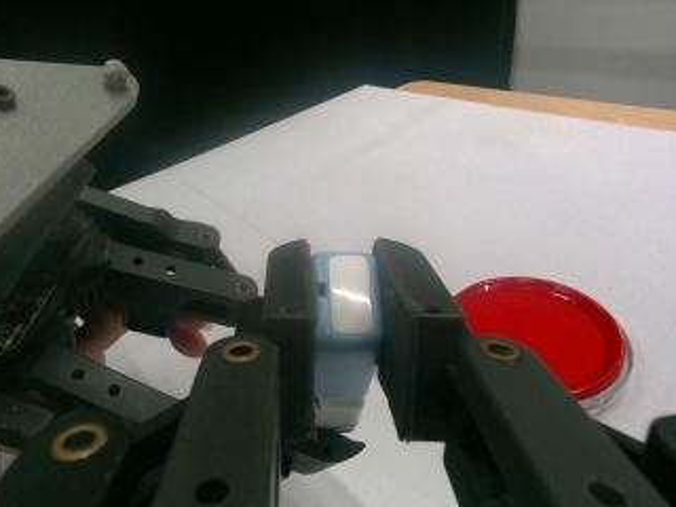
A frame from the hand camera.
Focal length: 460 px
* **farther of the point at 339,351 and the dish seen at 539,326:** the dish seen at 539,326
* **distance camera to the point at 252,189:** 41 centimetres
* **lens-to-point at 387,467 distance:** 19 centimetres
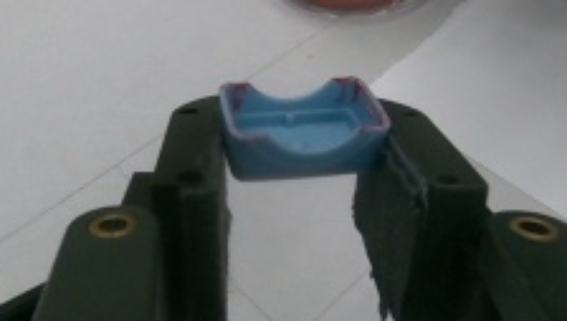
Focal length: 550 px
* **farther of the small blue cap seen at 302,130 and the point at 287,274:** the point at 287,274
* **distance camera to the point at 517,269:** 7 centimetres
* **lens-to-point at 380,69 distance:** 23 centimetres
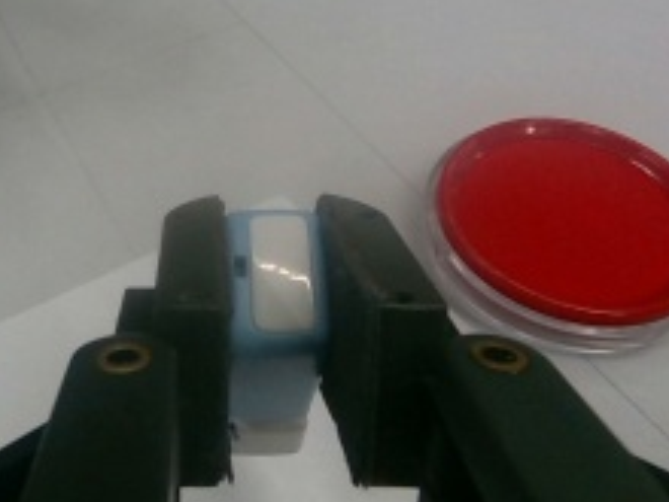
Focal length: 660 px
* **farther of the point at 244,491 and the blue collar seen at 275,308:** the point at 244,491
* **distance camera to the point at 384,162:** 23 centimetres
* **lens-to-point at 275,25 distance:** 28 centimetres
